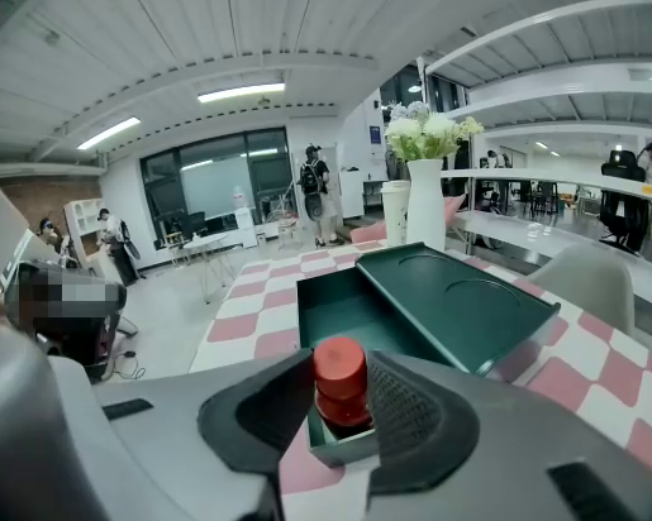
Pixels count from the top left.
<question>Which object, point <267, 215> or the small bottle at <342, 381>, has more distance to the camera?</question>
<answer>Point <267, 215></answer>
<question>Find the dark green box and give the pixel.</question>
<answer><356, 301></answer>
